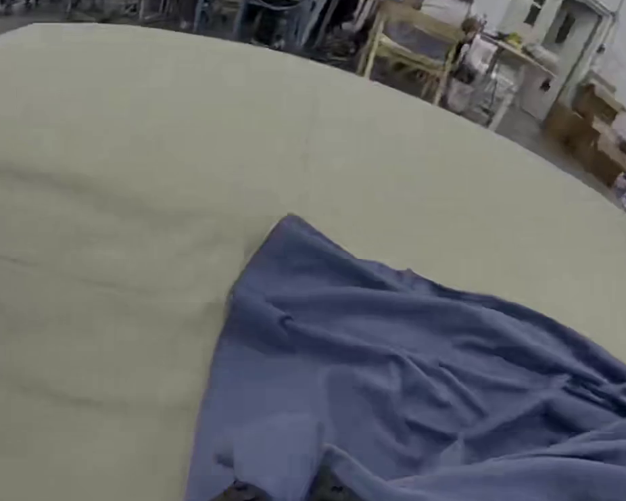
Query: How far back from the lens is the spot at (x=141, y=230)? Answer in mm. Answer in JSON.
Result: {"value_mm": 305}
Query: How far back from the lens is the spot at (x=455, y=86)? Answer in mm. Answer in JSON.
Result: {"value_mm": 3166}
Query: How far back from the lens is the spot at (x=452, y=173)? Answer in mm. Answer in JSON.
Result: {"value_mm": 611}
Query: How far back from the lens is the spot at (x=414, y=86)? Answer in mm. Answer in JSON.
Result: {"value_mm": 3017}
Query: How far back from the lens is the spot at (x=40, y=304)? Answer in mm. Answer in JSON.
Result: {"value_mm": 224}
Query: How far back from the lens is the spot at (x=338, y=149)? Answer in mm. Answer in JSON.
Result: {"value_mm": 534}
Query: Determine whether the spot at (x=165, y=86) is positioned at a distance of less than 900 mm from the camera. Answer in JSON.
Result: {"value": true}
Query: how far is it the spot at (x=40, y=304) to the spot at (x=338, y=149)
Answer in mm. Answer in JSON.
Result: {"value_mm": 423}
